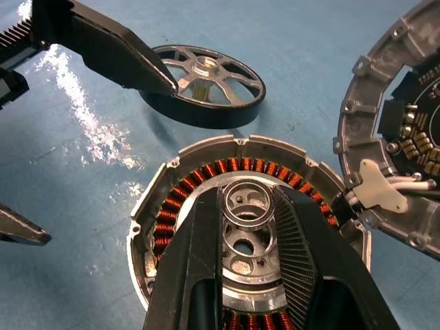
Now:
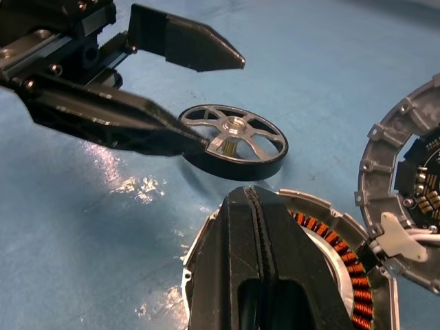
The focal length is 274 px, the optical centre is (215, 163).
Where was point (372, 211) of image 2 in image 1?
[351, 159]
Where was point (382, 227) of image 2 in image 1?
[361, 176]
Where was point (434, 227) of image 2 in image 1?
[418, 174]
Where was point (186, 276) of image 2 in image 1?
[134, 229]
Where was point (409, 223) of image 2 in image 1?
[391, 171]
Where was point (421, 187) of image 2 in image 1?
[408, 129]
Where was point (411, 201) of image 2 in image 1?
[395, 146]
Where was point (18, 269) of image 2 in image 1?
out of view
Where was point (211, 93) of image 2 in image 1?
[185, 36]
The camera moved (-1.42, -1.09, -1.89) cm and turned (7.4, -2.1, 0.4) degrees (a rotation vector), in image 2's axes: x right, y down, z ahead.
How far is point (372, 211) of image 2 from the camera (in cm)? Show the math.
Match in image 1: (351, 159)
Lens distortion: small
With the camera's turn undone = (351, 159) rotated by (-7.4, 2.1, -0.4) degrees = (365, 194)
Disparity in y = 194 - 211 = -17 px
Pixels from centre = 194 - 163 = 31 px
Depth = (focal length · move down - pixels from centre · move ahead) / disparity = (274 · (-1.09) - 31 · (-1.89)) / (-17) = (-298.66 - (-58.59)) / (-17) = -240.07 / (-17) = 14.1 cm
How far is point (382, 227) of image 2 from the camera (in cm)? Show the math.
Match in image 1: (361, 176)
Lens distortion: small
With the camera's turn undone = (361, 176) rotated by (-7.4, 2.1, -0.4) degrees = (377, 211)
Disparity in y = 211 - 227 = -16 px
Pixels from centre = 211 - 163 = 48 px
Depth = (focal length · move down - pixels from centre · move ahead) / disparity = (274 · (-1.09) - 48 · (-1.89)) / (-16) = (-298.66 - (-90.72)) / (-16) = -207.94 / (-16) = 13.0 cm
